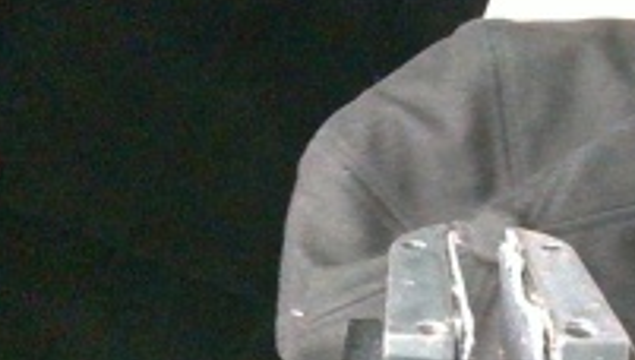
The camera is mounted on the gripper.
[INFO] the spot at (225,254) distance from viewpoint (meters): 1.279
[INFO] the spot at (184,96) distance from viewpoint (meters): 1.184
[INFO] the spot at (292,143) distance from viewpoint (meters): 1.289
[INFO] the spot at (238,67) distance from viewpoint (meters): 1.214
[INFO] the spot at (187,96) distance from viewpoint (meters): 1.188
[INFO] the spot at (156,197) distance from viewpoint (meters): 1.199
